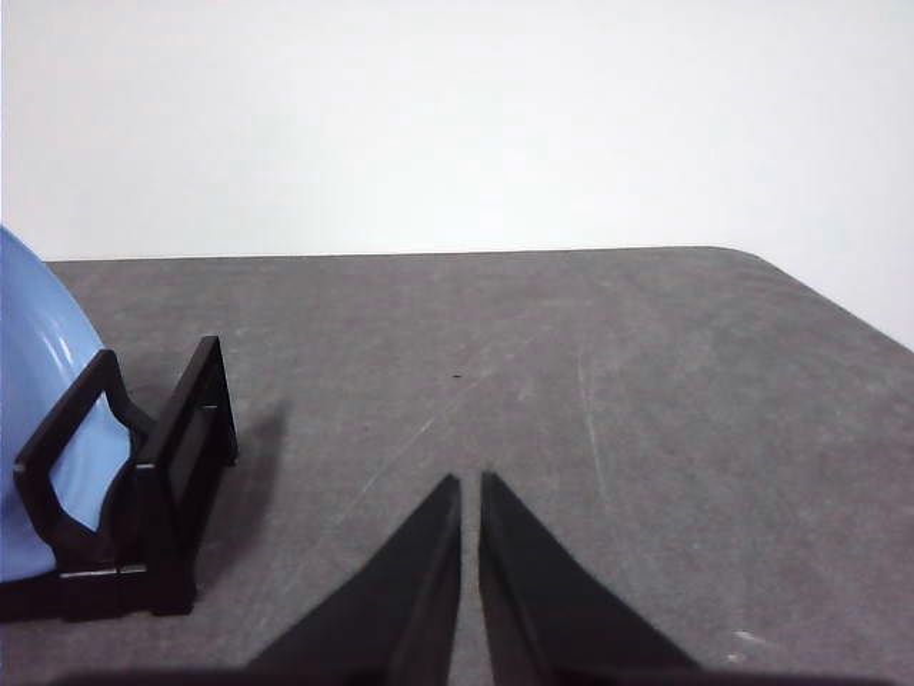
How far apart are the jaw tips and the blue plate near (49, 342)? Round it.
about 0.34 m

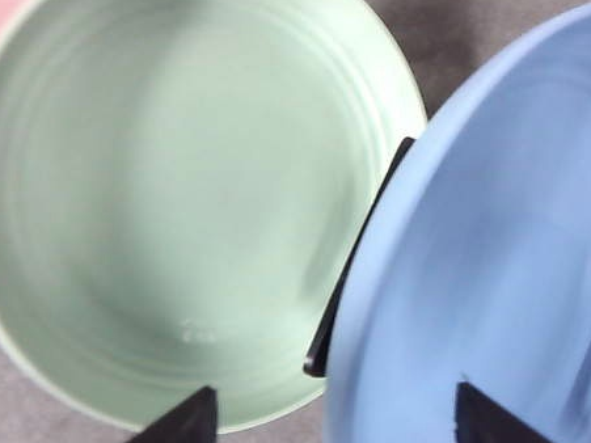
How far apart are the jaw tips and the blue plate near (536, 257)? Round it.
about 0.11 m

